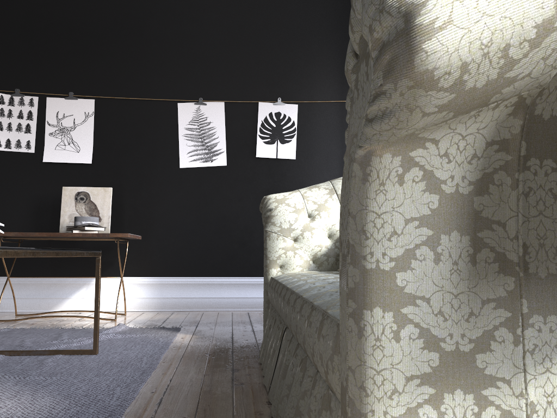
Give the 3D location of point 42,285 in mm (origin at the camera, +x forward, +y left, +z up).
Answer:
(4563, 2236, -632)

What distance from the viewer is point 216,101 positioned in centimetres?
486

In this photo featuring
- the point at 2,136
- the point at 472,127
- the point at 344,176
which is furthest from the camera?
the point at 2,136

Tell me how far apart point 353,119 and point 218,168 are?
4.15 m

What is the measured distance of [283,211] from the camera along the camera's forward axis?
300 cm

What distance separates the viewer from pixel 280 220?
2975mm

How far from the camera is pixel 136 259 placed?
4684 mm

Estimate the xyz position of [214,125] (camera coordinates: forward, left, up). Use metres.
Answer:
(4.86, 0.65, 0.94)

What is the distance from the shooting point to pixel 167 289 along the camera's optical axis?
15.3 ft

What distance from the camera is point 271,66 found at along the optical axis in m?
4.96

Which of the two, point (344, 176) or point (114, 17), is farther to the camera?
point (114, 17)

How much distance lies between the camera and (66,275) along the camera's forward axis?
4.61 m

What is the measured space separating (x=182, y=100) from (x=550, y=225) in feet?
14.7

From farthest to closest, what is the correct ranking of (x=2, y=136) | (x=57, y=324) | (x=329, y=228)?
(x=2, y=136), (x=57, y=324), (x=329, y=228)

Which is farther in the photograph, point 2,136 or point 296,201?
point 2,136

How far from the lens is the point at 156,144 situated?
4.79 m

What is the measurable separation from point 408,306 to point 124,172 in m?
4.40

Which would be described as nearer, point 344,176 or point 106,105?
point 344,176

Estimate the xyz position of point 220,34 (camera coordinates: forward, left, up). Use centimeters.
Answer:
(493, 60, 189)

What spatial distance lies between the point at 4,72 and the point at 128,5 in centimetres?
138

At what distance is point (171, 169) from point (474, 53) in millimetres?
4427

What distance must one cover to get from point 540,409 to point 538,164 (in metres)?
0.37

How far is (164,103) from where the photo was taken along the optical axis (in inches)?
190
